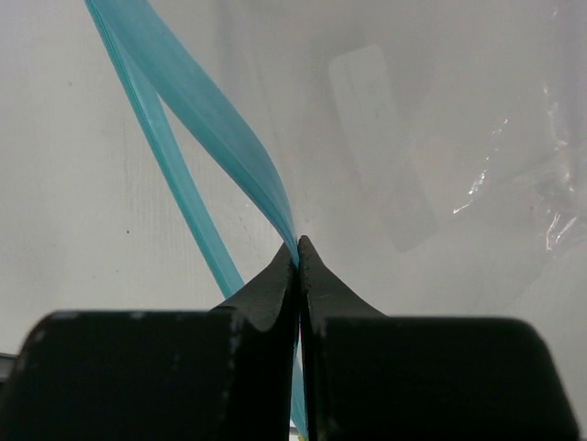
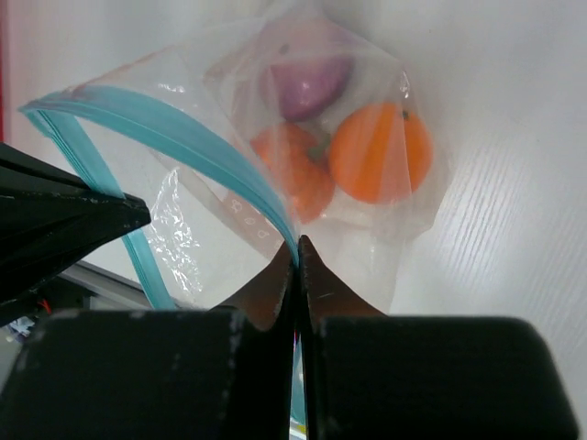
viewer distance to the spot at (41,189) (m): 0.163
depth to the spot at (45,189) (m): 0.165
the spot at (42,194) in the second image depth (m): 0.162
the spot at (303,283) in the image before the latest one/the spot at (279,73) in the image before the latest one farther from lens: spot at (279,73) in the image before the latest one
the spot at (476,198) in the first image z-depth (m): 0.279
